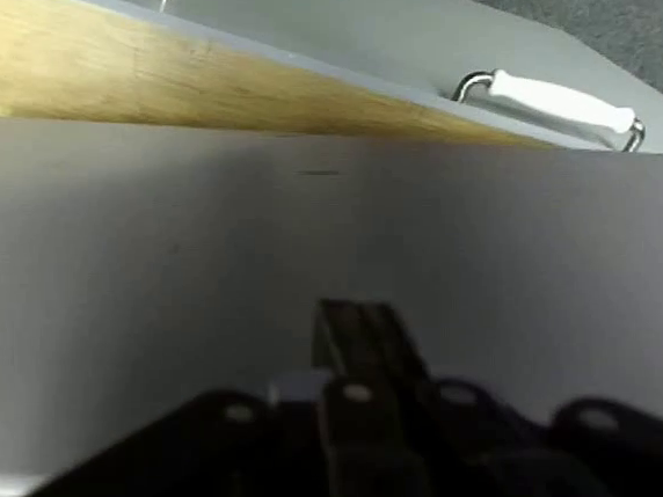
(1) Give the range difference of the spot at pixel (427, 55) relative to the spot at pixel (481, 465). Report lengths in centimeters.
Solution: 56
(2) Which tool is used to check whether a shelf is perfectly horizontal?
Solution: A spirit level
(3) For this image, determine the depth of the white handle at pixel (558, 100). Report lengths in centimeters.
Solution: 60
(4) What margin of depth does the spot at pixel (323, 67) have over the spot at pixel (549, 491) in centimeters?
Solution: 39
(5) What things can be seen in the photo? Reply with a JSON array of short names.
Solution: ["white handle with metal ends", "grey panels", "wooden surface", "dark gripper", "grey floor"]
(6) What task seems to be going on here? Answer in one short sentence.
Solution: The robot seems to be opening or closing a drawer.
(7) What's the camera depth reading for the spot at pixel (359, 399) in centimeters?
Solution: 13
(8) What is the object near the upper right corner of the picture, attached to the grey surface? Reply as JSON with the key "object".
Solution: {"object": "white handle with metal ends"}
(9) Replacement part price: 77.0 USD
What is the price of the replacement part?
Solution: 77.0 USD
